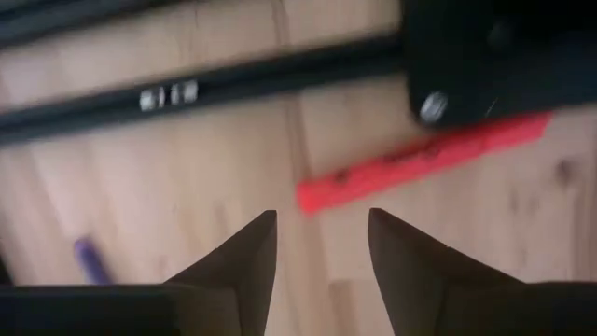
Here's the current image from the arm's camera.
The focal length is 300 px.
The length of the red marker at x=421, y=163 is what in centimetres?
12.6 centimeters

